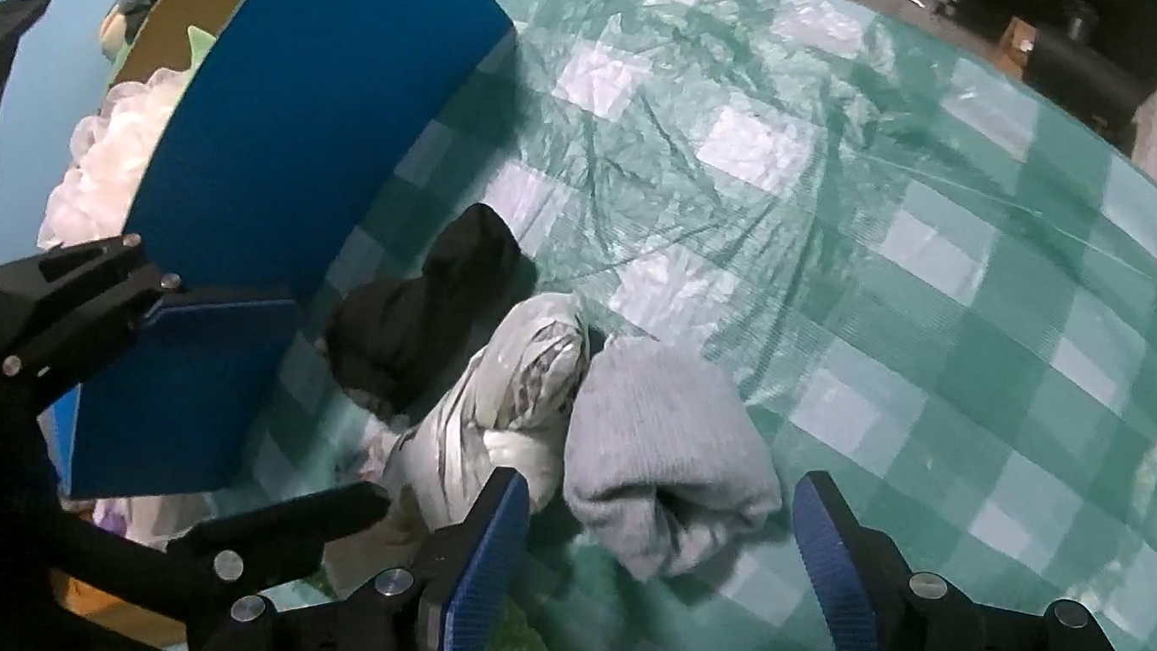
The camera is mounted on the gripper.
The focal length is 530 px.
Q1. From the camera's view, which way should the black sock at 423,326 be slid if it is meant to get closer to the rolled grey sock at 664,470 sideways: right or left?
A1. Right

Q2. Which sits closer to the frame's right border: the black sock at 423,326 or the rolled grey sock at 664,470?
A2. The rolled grey sock

